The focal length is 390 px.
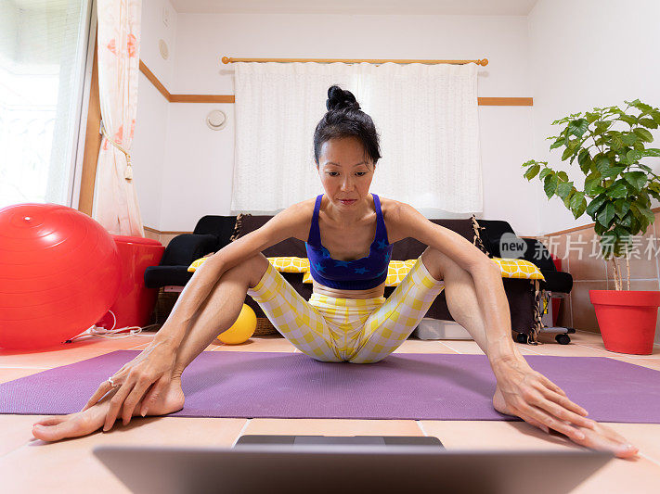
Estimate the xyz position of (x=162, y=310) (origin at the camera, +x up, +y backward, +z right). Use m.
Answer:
(-0.51, -3.17, -1.36)

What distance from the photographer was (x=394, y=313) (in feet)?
4.29

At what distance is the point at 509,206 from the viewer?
12.7 ft

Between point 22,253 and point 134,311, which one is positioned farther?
point 134,311

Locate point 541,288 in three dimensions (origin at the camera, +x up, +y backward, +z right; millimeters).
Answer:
(-275, -2549, 1394)

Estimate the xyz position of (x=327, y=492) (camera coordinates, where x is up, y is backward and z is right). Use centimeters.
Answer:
(-18, -29, 0)

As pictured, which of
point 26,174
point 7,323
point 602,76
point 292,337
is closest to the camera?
point 292,337

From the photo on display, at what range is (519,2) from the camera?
384 centimetres

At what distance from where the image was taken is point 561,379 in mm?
1420

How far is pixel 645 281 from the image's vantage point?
245 centimetres

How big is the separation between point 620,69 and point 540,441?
117 inches

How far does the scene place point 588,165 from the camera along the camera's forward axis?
7.30ft

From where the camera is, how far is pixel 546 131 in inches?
144

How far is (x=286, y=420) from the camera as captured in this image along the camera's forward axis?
979mm

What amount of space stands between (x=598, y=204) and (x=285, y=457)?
243cm

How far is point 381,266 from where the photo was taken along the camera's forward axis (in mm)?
1419

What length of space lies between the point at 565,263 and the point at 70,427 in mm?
3584

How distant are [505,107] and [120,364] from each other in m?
4.04

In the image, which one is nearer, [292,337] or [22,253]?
[292,337]

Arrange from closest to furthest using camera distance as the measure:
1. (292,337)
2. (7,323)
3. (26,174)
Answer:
(292,337) → (7,323) → (26,174)

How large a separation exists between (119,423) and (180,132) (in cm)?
359

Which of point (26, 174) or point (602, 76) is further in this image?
point (602, 76)

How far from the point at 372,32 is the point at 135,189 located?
9.25ft
